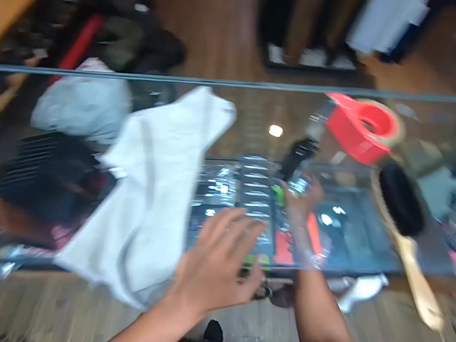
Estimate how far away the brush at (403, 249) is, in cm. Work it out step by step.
Edge pixels: (373, 166), (437, 331)
Real size parallel to the image plane: about 27.2 cm
Apparent size = sqrt((437 - 373)^2 + (331 - 166)^2) = 177 px
Focal length: about 210 px
Depth = focal length * real size / apparent size = 210 * 27.2 / 177 = 32.3 cm
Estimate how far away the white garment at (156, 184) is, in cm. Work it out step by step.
Edge pixels: (210, 87), (116, 298)
Real size parallel to the image plane: about 44.1 cm
Apparent size = sqrt((210 - 116)^2 + (298 - 87)^2) = 231 px
Depth = focal length * real size / apparent size = 210 * 44.1 / 231 = 40.1 cm
